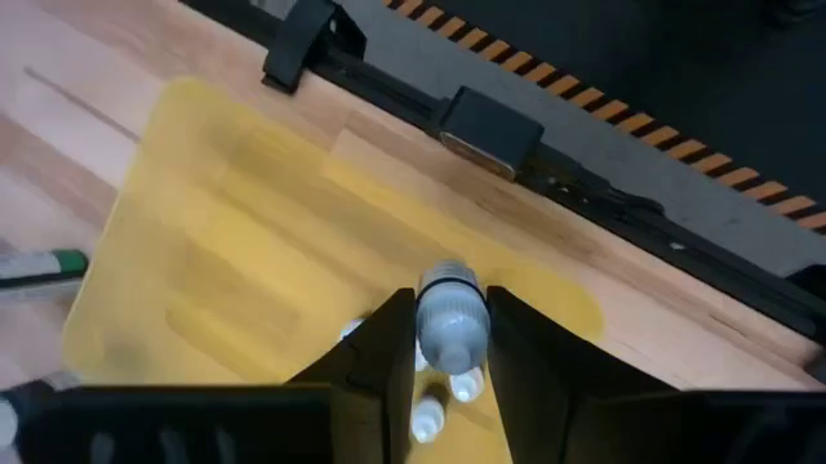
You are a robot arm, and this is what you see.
lateral/vertical alignment correction for the white cap @ (429, 411)
[centimetres] Answer in a sentence.
Answer: Aiming the tool tip at the white cap @ (429, 411) without moving forward requires 0 centimeters left and 11 centimeters down.
What's the remaining forward stroke to the white cap @ (429, 411)? [centimetres] Answer in a sentence.
Answer: In the gripper's forward direction, the gap from the tips to the white cap @ (429, 411) measures 9 centimeters.
